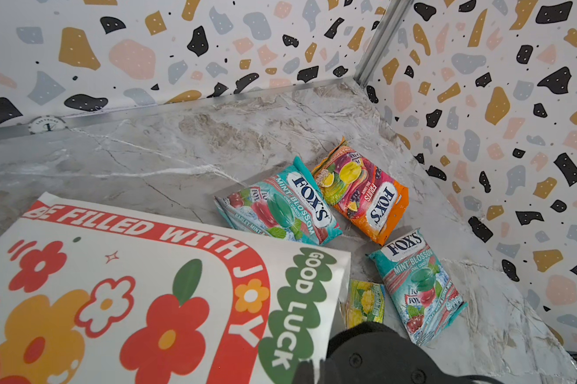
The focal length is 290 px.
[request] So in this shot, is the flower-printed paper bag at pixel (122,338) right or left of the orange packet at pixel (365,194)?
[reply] left
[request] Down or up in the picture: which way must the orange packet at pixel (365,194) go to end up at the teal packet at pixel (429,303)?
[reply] down
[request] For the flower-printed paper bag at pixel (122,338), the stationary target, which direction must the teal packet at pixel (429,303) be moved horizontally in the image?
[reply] left
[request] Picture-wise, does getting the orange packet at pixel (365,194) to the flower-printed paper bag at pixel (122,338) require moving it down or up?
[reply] down
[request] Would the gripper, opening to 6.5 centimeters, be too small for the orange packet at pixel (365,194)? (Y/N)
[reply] Y
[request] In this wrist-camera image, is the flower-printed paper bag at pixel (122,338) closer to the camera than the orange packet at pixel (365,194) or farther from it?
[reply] closer
